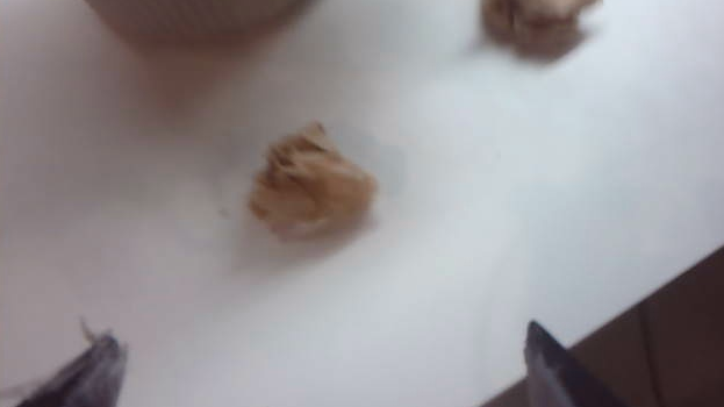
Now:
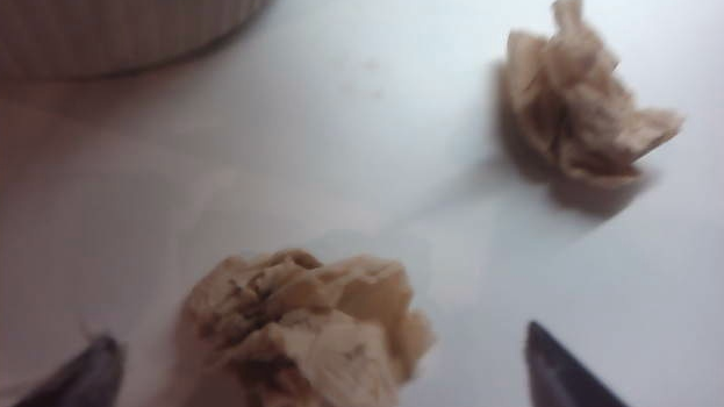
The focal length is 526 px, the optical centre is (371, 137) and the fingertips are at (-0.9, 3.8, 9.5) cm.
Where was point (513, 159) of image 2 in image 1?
[489, 37]
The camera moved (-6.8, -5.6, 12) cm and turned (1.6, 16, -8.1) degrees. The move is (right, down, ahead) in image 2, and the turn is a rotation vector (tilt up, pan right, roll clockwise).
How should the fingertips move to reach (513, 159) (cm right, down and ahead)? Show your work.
In image 1: (489, 37)
Lens distortion: small
With the camera's turn undone = (489, 37) rotated by (-1.6, -16, 8.1) degrees = (352, 61)
Disparity in x = 352 - 513 = -161 px
Pixels from centre = 352 - 371 = -19 px
Depth = (focal length * move right - pixels from centre * move ahead) / disparity = (526 * (-6.8) - (-19) * 12) / (-161) = (-3576.8 - (-228)) / (-161) = -3348.8 / (-161) = 20.8 cm
Right of the camera = (x - centre x) * depth / focal length = (513 - 371) * 20.8 / 526 = 5.6 cm
Down from the camera = (y - centre y) * depth / focal length = (159 - 137) * 20.8 / 526 = 0.9 cm
From the fingertips = (right, down, depth) - fingertips = (5.6, 0.9, 20.8) - (-0.9, 3.8, 9.5) = (6.5, -2.9, 11.3) cm
If I closed now, would that point be between the fingertips? no
